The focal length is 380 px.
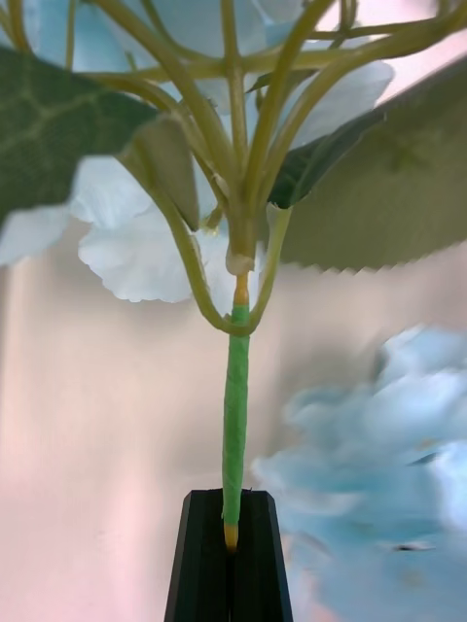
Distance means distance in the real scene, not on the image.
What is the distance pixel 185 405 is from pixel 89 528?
2.62 inches

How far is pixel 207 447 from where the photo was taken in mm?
168

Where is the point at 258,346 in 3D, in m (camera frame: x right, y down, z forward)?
(0.012, 0.016, 0.169)

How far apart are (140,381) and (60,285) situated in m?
0.052

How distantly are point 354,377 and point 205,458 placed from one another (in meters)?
0.077

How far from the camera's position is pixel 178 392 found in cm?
16.5

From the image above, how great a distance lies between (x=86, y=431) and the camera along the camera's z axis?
161mm

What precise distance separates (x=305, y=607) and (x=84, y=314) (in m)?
0.168

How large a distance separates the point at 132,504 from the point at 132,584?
0.036 metres

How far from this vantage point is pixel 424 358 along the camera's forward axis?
178mm

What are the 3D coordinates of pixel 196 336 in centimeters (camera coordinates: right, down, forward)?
(-1.5, 1.1, 16.5)

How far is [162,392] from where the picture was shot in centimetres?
16.4

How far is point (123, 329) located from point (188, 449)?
0.059 m

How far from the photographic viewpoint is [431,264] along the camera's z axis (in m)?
0.178

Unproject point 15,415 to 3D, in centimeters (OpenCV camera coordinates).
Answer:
(-8.9, 4.3, 15.6)

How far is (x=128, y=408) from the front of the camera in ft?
0.533

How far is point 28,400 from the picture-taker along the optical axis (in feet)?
0.515

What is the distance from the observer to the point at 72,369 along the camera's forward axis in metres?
0.159
